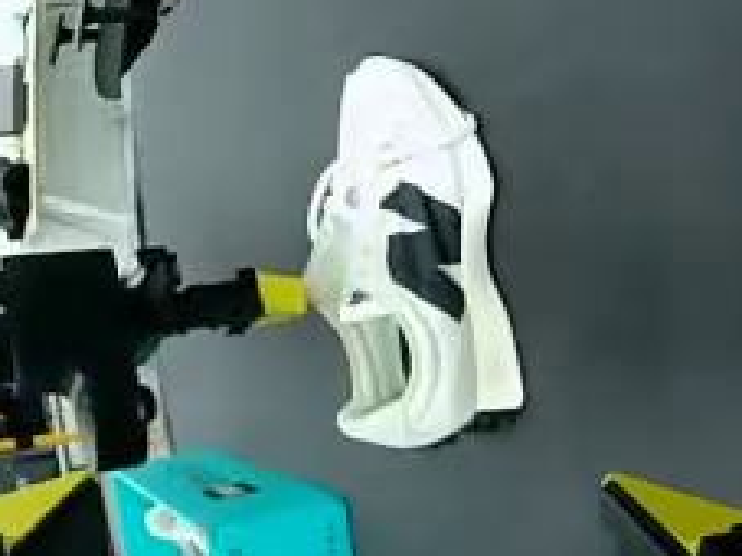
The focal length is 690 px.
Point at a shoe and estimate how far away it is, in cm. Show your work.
Pixel: (400, 210)
Endpoints: (376, 56), (429, 442)
Span in the image = √((429 - 376)² + (442 - 56)²) = 390 px
Physical span ≈ 28.0 cm
Distance = focal length · physical span / span in the image = 690 · 28.0 / 390 = 49.5 cm
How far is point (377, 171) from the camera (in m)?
0.47
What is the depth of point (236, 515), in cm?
63.7
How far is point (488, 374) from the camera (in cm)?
46.4
